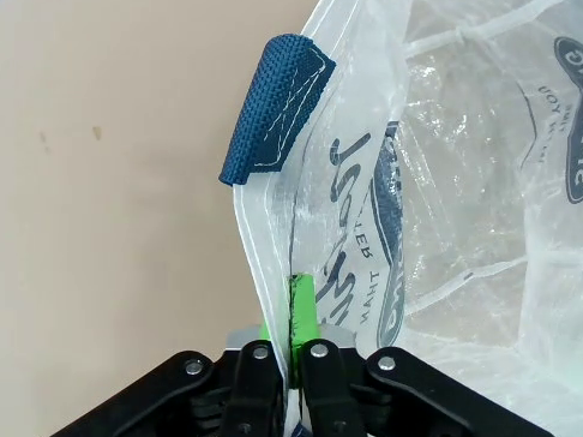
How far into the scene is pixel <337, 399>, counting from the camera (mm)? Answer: 91 millimeters.
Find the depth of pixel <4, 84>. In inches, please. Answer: 13.8 inches.
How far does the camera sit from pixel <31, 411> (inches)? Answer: 15.1 inches.
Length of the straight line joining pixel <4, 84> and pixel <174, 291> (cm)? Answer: 26.7 centimeters.
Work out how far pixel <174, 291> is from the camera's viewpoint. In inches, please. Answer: 14.9 inches.
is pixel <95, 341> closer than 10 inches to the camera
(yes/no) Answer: No.
